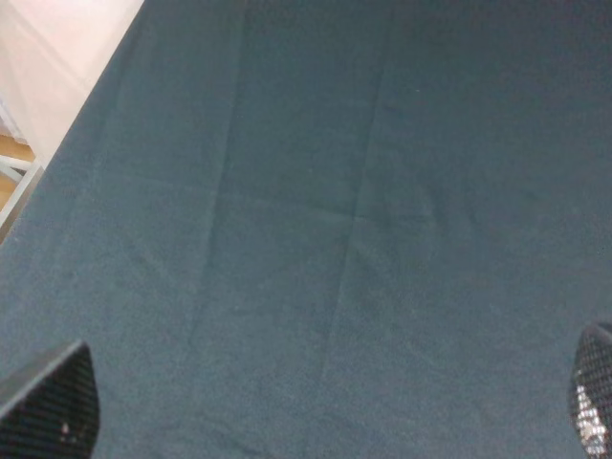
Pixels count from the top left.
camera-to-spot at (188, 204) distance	41 cm
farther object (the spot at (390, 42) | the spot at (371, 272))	the spot at (390, 42)
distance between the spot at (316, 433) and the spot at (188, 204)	18 cm
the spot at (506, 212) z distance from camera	42 cm
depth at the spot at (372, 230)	40 cm
